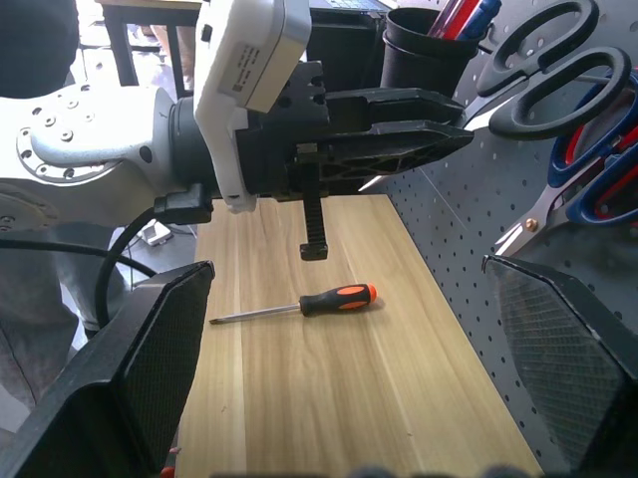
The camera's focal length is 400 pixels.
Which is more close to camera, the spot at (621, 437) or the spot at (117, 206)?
spot at (621, 437)
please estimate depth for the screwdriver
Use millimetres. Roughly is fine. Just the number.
411
